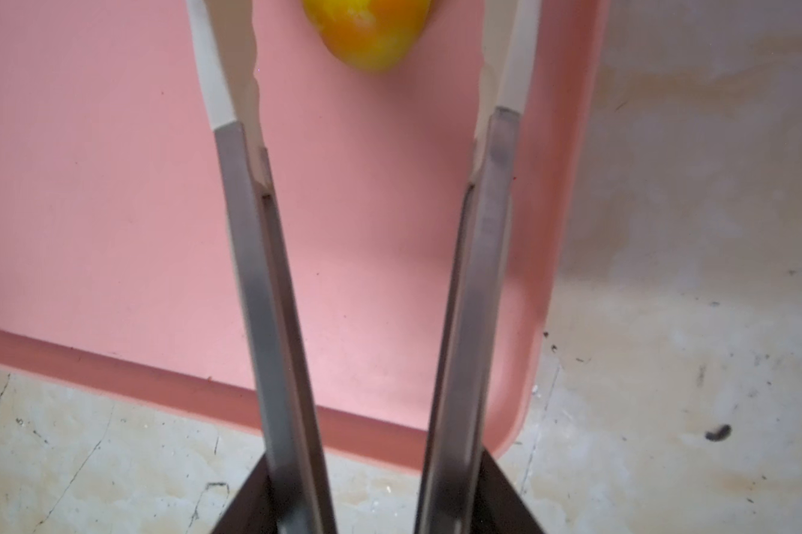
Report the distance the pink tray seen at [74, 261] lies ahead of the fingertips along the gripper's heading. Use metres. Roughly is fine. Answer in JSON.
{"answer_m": 0.10}
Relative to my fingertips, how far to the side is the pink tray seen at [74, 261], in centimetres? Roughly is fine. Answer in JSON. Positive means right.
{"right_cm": -13}
